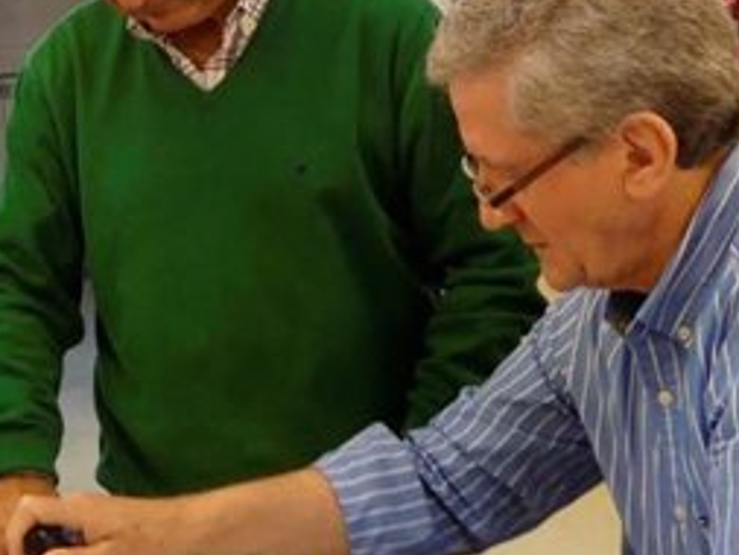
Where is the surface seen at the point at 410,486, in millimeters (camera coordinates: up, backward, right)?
(-172, -1481, 33)

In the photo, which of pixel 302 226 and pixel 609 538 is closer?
pixel 302 226

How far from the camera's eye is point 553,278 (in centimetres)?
126

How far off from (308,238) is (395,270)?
0.30 feet

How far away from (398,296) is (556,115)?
0.53m

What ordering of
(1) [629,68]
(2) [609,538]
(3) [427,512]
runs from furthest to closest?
(2) [609,538] > (3) [427,512] > (1) [629,68]

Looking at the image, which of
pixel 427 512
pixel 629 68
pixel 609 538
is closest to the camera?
pixel 629 68

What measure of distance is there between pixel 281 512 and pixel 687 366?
400 millimetres

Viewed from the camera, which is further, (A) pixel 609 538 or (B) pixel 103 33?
(A) pixel 609 538

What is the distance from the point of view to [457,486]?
4.86 ft

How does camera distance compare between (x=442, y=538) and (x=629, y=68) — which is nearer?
(x=629, y=68)

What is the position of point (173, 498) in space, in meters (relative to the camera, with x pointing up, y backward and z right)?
(-0.19, -1.57, -0.17)

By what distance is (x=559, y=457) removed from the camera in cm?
148

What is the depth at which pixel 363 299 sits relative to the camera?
1630 millimetres

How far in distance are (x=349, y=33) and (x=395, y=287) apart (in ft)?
0.78

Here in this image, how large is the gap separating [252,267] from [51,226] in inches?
8.7

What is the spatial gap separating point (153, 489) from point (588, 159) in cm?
68

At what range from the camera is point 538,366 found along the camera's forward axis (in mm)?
1456

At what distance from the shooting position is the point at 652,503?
51.7 inches

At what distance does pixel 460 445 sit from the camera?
1.48 m

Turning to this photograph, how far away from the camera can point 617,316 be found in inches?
51.1

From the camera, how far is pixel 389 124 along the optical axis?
63.6 inches

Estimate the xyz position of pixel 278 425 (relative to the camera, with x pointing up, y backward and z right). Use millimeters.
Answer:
(-135, -1634, -84)
